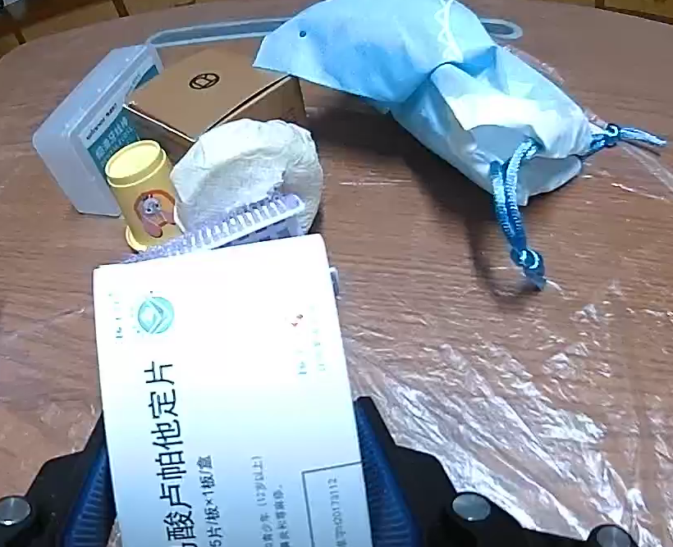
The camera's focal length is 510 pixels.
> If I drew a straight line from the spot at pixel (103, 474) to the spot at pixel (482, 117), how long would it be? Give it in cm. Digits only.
14.2
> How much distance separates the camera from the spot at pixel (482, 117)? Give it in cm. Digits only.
15.0
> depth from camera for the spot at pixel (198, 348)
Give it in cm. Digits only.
9.7
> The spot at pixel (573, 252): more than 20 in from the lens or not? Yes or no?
No.
